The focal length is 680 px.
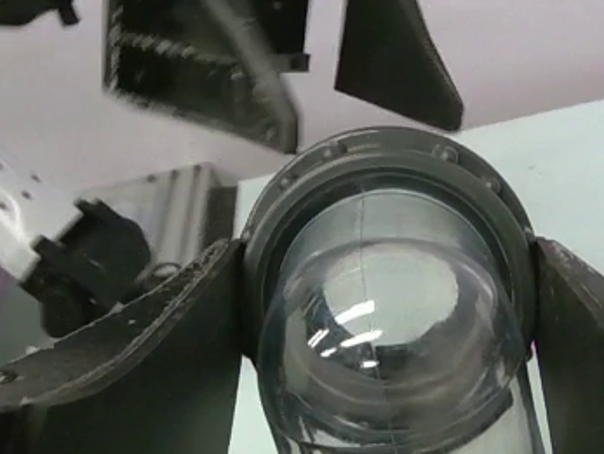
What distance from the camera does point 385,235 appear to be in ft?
0.419

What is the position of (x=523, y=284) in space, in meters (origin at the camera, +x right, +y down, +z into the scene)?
(0.043, 0.011, 0.131)

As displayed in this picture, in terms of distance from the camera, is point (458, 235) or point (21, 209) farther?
point (21, 209)

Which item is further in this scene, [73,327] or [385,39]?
[73,327]

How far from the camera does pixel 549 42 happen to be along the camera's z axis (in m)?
0.784

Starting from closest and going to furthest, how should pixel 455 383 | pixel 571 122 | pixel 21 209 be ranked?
pixel 455 383 → pixel 21 209 → pixel 571 122

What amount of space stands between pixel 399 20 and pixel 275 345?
202 mm

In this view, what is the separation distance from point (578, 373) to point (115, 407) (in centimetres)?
7.1

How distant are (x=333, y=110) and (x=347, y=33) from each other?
1.707 ft

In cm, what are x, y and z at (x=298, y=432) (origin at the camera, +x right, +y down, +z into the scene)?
(0.0, 3.8, 12.9)

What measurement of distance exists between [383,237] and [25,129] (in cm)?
81.4

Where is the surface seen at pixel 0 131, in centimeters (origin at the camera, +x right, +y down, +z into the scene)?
(-35.6, -11.6, 85.7)

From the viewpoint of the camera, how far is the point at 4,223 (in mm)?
515

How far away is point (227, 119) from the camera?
0.791ft

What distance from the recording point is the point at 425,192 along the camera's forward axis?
13.2cm

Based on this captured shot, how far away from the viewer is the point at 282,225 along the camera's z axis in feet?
0.445

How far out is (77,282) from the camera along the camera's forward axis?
0.524 m

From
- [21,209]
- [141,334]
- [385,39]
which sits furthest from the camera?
[21,209]

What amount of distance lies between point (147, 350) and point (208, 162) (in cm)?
81.0

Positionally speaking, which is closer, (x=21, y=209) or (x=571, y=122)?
(x=21, y=209)

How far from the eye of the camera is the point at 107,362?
8.8 cm

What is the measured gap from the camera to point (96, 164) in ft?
2.916
